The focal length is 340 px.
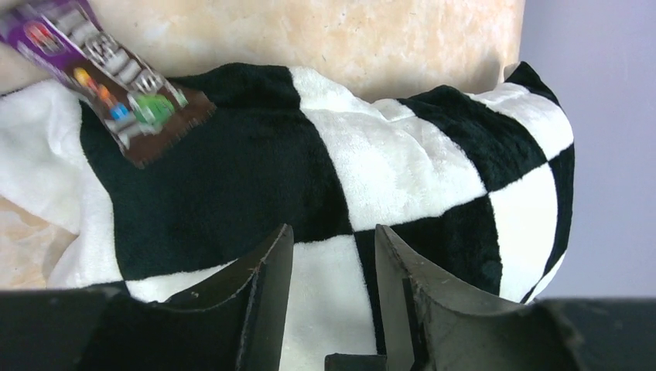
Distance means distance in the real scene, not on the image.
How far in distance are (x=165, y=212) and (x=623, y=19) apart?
816 mm

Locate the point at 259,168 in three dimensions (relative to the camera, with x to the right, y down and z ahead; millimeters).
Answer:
(-46, -11, 209)

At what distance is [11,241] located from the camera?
8.71 inches

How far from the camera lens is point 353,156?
245mm

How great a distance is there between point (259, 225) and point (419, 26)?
1.299ft

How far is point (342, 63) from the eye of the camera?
0.384 metres

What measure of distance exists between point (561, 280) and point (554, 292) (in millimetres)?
35

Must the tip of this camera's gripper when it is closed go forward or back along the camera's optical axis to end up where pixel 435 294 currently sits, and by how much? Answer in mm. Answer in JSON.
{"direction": "back", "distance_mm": 78}

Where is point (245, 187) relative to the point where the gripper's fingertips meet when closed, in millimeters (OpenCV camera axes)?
(-53, -18, 53)

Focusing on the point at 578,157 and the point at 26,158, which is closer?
the point at 26,158

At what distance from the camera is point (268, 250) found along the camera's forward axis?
105mm

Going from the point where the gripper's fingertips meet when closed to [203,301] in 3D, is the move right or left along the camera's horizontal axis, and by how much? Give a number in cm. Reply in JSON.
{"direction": "left", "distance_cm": 2.5}

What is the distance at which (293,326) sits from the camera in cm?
20.0

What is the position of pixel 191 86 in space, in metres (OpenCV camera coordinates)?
(-0.096, -0.067, 0.224)

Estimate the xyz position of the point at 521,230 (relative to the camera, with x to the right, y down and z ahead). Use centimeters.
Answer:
(18.8, 4.5, 33.2)

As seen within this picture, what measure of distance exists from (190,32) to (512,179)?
0.325m

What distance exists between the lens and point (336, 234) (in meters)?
0.219

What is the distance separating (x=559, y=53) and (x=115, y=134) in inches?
31.83

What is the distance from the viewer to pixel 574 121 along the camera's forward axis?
683 mm

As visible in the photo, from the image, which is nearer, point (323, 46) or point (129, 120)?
point (129, 120)

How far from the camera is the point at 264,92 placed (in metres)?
0.243

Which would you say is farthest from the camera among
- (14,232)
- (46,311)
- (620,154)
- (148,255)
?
(620,154)

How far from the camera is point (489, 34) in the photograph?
0.593 metres

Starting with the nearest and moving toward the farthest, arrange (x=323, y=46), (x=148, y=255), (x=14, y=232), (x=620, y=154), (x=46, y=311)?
(x=46, y=311) → (x=148, y=255) → (x=14, y=232) → (x=323, y=46) → (x=620, y=154)

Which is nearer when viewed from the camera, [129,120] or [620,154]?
[129,120]

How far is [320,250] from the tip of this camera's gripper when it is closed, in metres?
0.067

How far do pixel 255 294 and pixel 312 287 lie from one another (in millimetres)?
140
